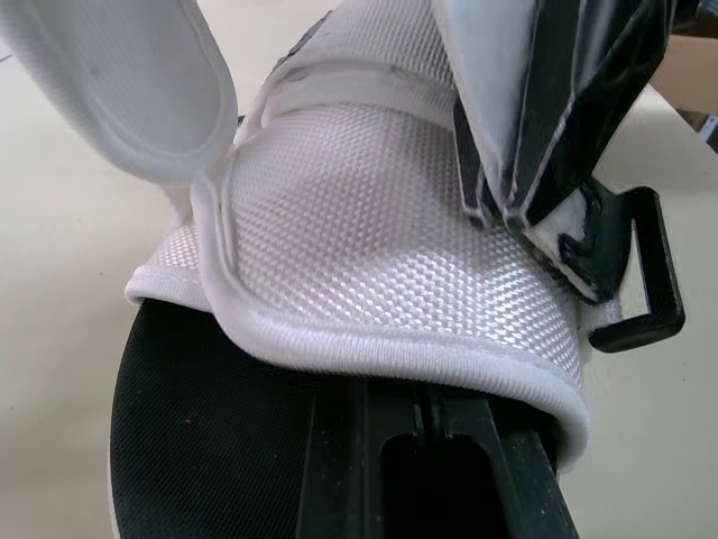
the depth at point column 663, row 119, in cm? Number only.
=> 23.8
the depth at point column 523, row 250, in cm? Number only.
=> 6.9
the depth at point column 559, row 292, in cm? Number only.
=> 7.0
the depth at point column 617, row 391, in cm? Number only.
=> 11.3
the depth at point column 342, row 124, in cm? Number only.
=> 8.1
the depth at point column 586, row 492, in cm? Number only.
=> 9.4
